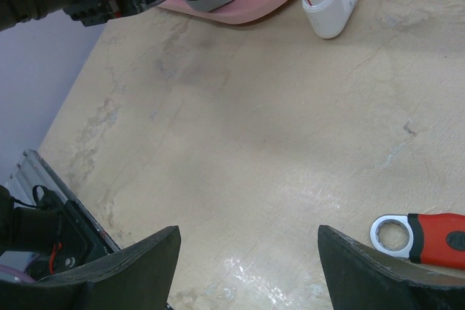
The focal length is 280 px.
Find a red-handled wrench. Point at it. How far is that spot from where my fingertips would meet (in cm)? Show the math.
Where the fingertips would meet: pixel (246, 227), depth ≈ 14.6 cm
Red-handled wrench: pixel (450, 239), depth ≈ 18.1 cm
Ahead = object depth − fingertip depth = 18.1 − 14.6 = 3.5 cm
Right of the fingertips ≈ 13.3 cm
Down from the fingertips ≈ 1.7 cm
Straight-line distance = √(ahead² + right² + down²) = √(3.5² + 13.3² + 1.7²) = 13.9 cm
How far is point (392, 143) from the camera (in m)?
0.232
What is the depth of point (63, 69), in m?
0.626
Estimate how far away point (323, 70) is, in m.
0.290
